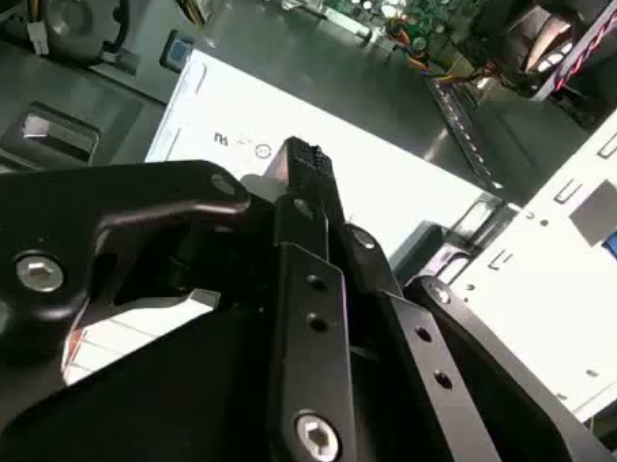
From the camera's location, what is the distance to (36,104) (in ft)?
0.676

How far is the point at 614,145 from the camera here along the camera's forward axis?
19.6cm

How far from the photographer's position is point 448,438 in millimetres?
74

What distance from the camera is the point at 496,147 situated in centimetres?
27.2

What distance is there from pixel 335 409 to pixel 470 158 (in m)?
0.199

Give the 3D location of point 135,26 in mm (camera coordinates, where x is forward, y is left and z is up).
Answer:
(324, 108, 128)

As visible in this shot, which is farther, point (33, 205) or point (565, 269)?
point (565, 269)

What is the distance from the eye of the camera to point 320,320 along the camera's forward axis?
0.280 ft

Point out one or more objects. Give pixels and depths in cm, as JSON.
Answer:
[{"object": "fixture", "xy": [574, 292], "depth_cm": 47.2}]

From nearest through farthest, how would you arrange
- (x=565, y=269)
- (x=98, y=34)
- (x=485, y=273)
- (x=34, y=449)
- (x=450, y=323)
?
(x=34, y=449)
(x=450, y=323)
(x=485, y=273)
(x=98, y=34)
(x=565, y=269)

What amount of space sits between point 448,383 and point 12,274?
66mm

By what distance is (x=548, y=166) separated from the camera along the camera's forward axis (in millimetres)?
231

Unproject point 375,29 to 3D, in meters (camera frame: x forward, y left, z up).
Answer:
(0.318, -0.039, 0.120)

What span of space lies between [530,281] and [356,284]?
396mm

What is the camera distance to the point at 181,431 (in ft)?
0.216

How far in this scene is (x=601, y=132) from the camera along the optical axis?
193mm

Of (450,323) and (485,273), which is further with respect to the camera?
(485,273)
